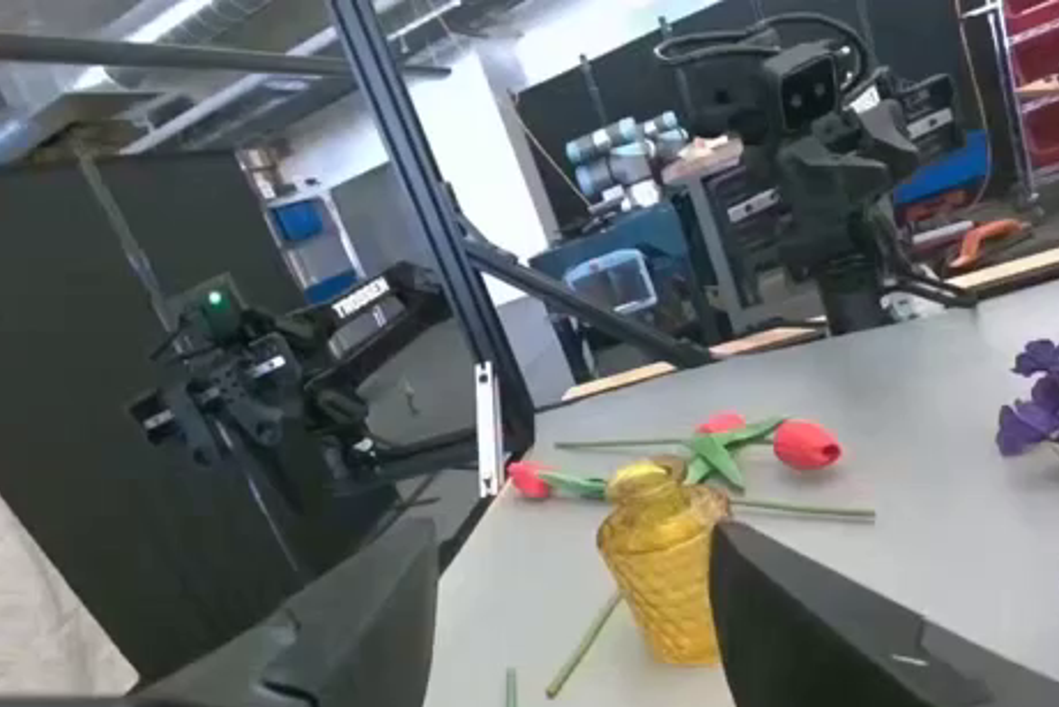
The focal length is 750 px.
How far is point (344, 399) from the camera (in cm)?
88.9
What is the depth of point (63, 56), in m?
2.47
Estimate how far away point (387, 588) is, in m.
0.08
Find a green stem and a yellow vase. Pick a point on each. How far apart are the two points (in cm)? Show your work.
Green stem: pixel (602, 620), depth: about 45.5 cm
Yellow vase: pixel (661, 519), depth: about 37.3 cm
Offset in the image plane: about 7.6 cm
Depth offset = 45.5 - 37.3 = 8.2 cm
Straight-line distance = sqrt(offset in the image plane^2 + depth offset^2) = sqrt(7.6^2 + 8.2^2) = 11.2 cm
